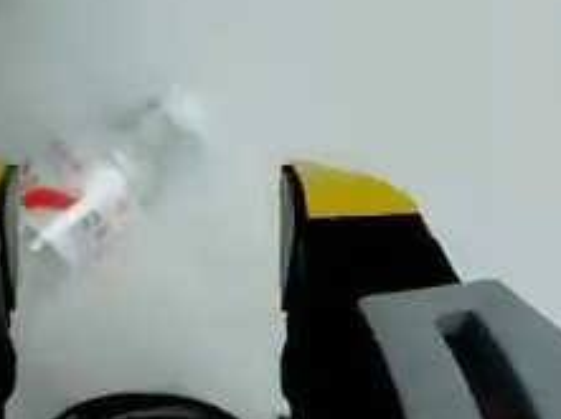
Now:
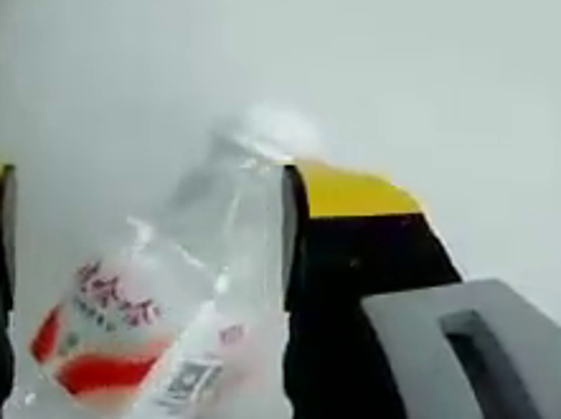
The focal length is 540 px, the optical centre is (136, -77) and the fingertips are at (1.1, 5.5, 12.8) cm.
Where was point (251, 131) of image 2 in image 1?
[169, 99]
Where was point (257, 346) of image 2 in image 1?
[136, 222]
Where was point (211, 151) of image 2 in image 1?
[145, 103]
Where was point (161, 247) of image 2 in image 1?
[97, 137]
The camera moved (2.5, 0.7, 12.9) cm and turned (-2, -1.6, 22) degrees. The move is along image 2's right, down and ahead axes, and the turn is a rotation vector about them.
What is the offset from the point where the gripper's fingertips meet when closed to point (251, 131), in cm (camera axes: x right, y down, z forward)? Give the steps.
Same point in image 1: (169, 99)
Lens distortion: noticeable, but triangulation still works here
Corrected for the turn = (169, 99) rotated by (2, 1.6, -22) degrees = (243, 52)
Parallax in y = 52 - 131 = -79 px
Pixels from centre = 52 - (-77) = 129 px
Depth = (focal length · move down - pixels from centre · move ahead) / parallax = (540 · 0.7 - 129 · 12.9) / (-79) = (378 - 1664.1) / (-79) = -1286.1 / (-79) = 16.3 cm
Right of the camera ≈ 3.7 cm
Down from the camera ≈ 6.7 cm
Offset = (right, down, depth) - fingertips = (3.7, 6.7, 16.3) - (1.1, 5.5, 12.8) = (2.6, 1.2, 3.5) cm
Between the fingers? no
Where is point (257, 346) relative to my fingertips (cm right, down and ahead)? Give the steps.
Same point in image 1: (136, 222)
Lens distortion: too large to triangulate
Depth by eye ≈ 13.8 cm
Right of the camera ≈ 4.1 cm
Down from the camera ≈ 14.4 cm
Offset = (right, down, depth) - fingertips = (4.1, 14.4, 13.8) - (1.1, 5.5, 12.8) = (3.0, 8.9, 1.0) cm
Between the fingers? no
